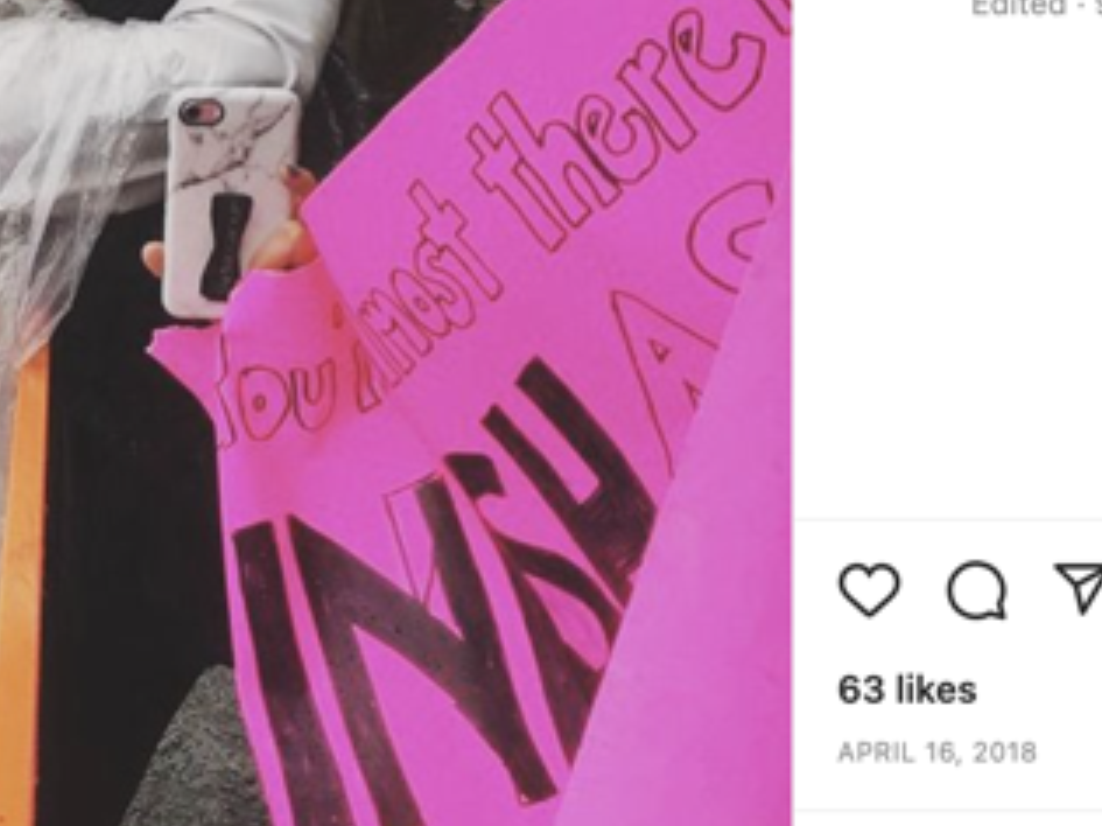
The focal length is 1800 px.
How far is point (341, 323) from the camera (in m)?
1.117
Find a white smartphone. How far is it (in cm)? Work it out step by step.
Location: (222, 190)
Edge pixels: (190, 316), (250, 89)
Size in pixels = √((250 - 190)² + (316 - 89)²) = 235 px
True size ≈ 14.7 cm
Depth = focal length · true size / size in pixels = 1800 · 14.7 / 235 = 112.6 cm
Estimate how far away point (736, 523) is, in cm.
89.4
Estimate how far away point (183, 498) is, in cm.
133.9
